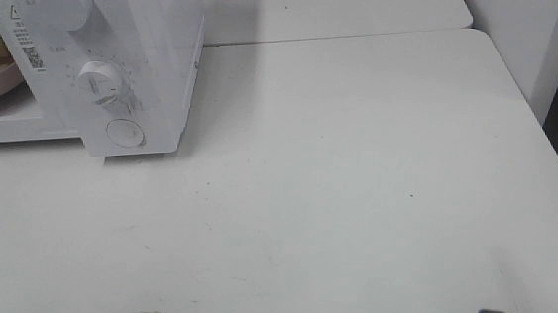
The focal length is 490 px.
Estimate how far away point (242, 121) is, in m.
0.58
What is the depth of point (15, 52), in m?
0.44
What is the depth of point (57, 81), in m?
0.46
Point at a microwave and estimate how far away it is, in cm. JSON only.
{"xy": [130, 68], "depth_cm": 45.2}
